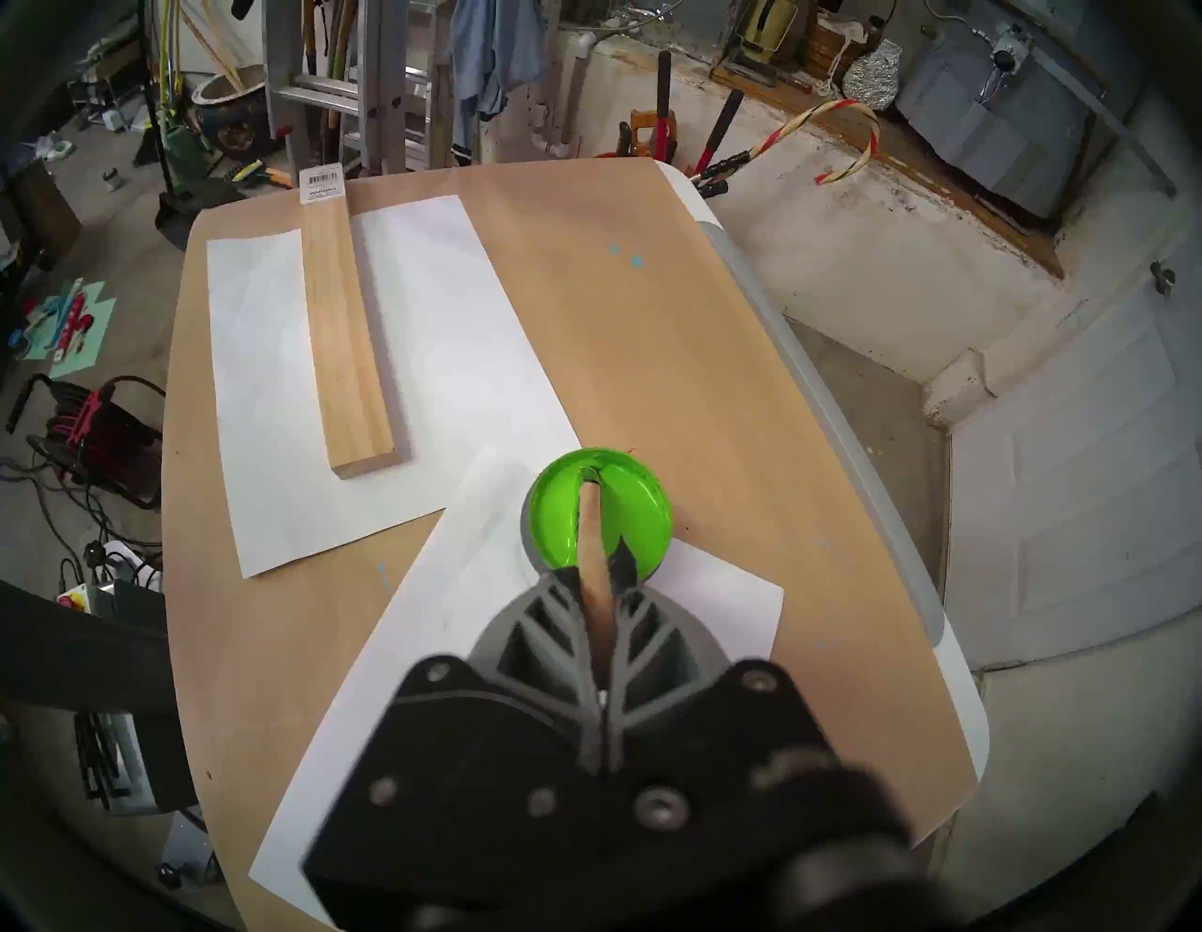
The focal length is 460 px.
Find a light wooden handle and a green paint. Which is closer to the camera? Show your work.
Light wooden handle: pixel (590, 548), depth ≈ 13.0 cm
Green paint: pixel (636, 512), depth ≈ 21.7 cm
Comparison: 13.0 < 21.7
Answer: light wooden handle
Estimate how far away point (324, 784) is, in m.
0.200
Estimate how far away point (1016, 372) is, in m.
1.137
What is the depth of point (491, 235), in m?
0.379
